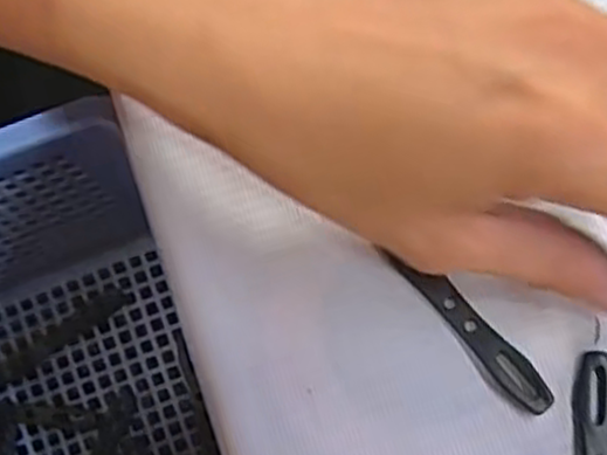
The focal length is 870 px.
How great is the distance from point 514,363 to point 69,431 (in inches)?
9.13

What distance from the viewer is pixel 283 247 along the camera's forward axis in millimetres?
252

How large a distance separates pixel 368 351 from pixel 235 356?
0.038m

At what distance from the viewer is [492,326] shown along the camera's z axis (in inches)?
9.55

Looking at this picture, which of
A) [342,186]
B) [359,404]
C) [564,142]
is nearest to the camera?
[564,142]

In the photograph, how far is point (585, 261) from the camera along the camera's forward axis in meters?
0.207

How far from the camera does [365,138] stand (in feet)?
0.591

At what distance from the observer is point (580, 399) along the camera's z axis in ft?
0.776

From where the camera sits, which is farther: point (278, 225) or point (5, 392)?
point (5, 392)

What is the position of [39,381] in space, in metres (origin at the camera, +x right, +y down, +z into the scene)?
(-0.119, 0.070, 0.398)

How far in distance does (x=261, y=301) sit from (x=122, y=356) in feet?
0.547

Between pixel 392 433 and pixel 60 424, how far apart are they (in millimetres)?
210

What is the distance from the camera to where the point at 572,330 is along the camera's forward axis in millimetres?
242

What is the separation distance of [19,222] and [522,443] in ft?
0.738

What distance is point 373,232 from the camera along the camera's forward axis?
198 mm

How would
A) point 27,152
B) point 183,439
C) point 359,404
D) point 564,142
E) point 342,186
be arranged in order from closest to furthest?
1. point 564,142
2. point 342,186
3. point 359,404
4. point 27,152
5. point 183,439

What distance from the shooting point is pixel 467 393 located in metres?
0.239

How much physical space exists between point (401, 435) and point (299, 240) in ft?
0.205

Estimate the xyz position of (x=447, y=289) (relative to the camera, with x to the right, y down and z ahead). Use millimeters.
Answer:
(41, 18, 245)

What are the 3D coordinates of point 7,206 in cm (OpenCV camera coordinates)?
(-11.5, -0.8, 34.6)

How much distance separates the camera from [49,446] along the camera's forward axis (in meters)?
0.395

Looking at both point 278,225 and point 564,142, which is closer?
point 564,142

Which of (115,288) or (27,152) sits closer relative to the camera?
(27,152)
